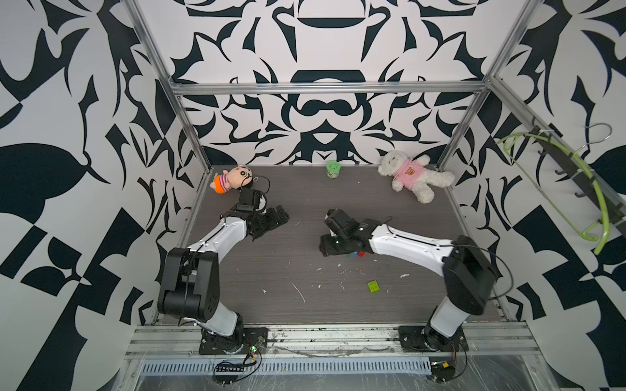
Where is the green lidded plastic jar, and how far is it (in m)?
(333, 167), 1.155 m
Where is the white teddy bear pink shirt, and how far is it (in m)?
(411, 174), 1.085 m
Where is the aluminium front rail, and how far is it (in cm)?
(493, 342), 75.1 cm
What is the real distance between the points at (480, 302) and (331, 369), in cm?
47.7
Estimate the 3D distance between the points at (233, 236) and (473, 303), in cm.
51.7
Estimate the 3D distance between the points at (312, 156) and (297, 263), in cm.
53.6
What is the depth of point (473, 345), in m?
0.746
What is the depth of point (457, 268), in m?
0.452
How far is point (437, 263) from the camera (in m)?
0.481
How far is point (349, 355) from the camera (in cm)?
73.5
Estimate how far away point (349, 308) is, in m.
0.821
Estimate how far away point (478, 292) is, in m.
0.465
